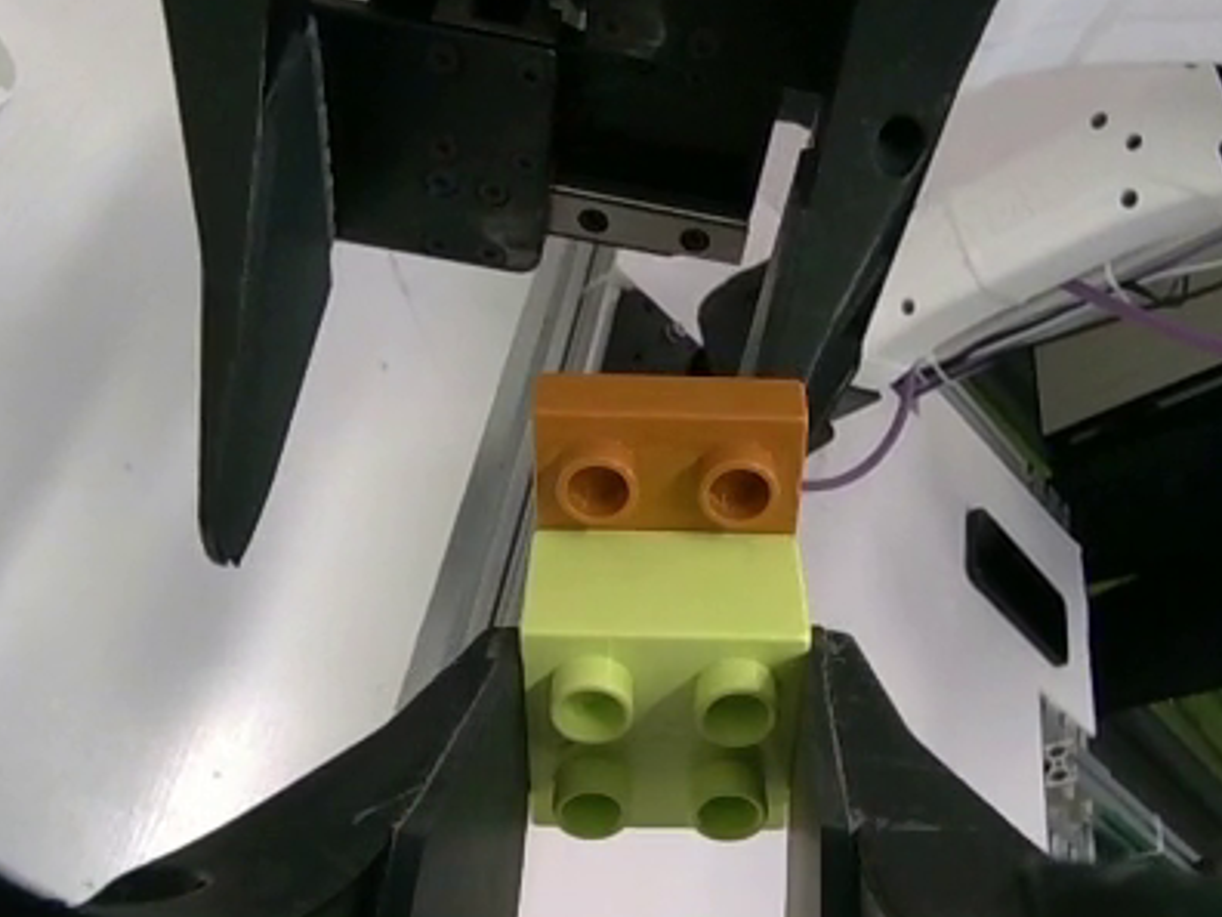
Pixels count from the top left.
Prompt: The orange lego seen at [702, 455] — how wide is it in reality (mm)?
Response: 18

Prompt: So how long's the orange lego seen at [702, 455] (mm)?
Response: 31

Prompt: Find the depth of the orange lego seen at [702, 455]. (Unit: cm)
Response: 14.2

